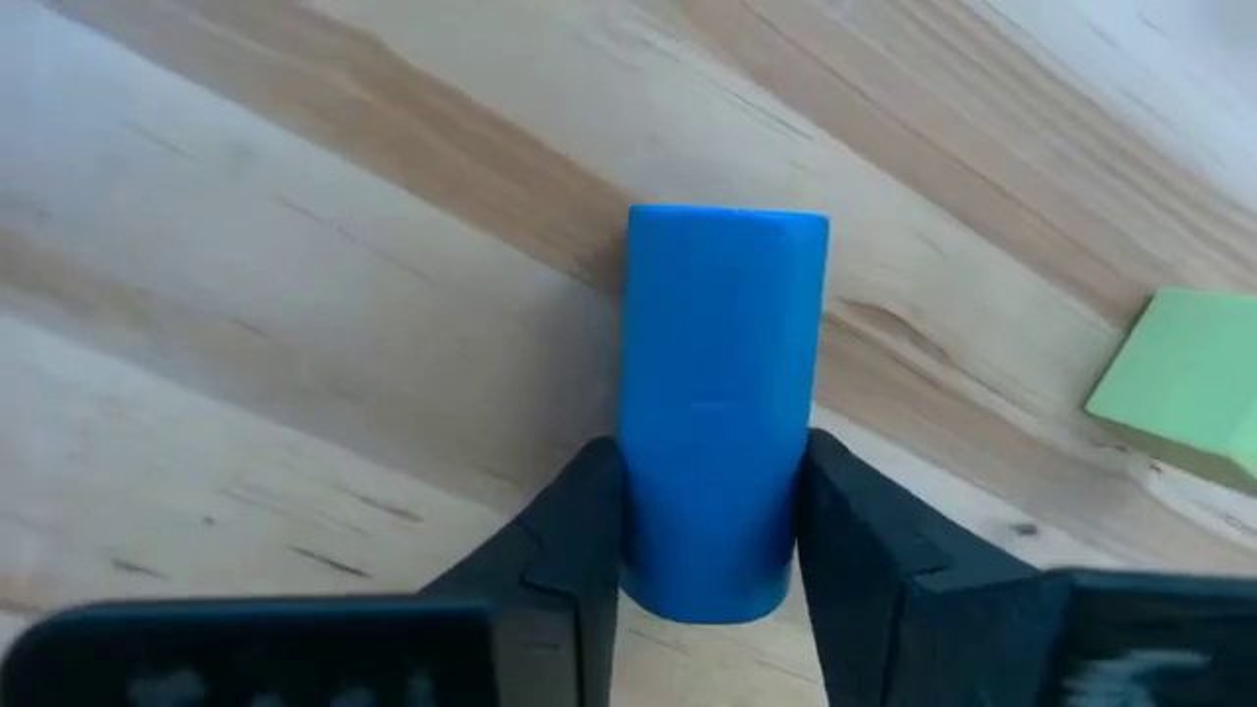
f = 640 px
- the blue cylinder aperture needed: 2.7 centimeters
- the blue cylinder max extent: 5.9 centimeters
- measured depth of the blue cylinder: 8.5 centimeters
